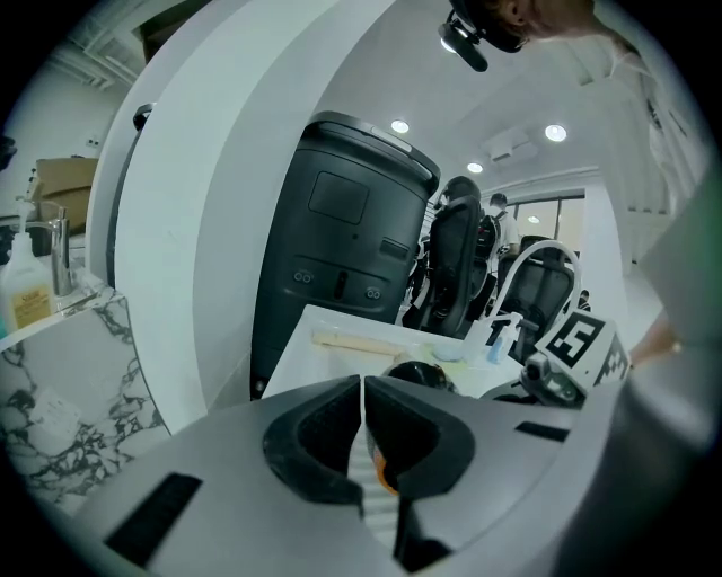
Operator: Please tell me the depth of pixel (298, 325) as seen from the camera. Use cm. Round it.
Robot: 31 cm
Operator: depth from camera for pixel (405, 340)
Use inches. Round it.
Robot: 16 in
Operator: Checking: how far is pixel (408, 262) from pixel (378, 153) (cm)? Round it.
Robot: 37 cm
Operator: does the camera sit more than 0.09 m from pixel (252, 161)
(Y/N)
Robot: Y
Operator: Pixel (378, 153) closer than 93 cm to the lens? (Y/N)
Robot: Y
